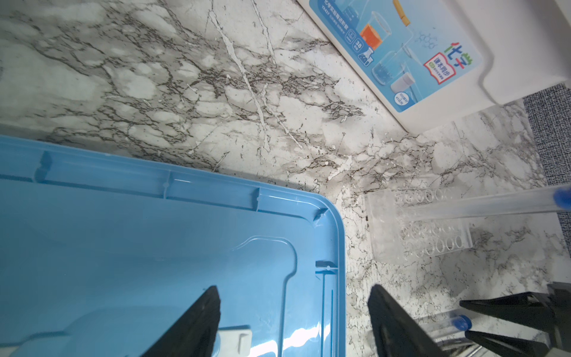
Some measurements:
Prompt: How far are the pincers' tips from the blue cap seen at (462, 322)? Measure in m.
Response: 0.316 m

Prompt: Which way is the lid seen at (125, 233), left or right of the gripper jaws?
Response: left

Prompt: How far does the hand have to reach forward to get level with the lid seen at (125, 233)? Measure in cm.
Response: 5.5 cm

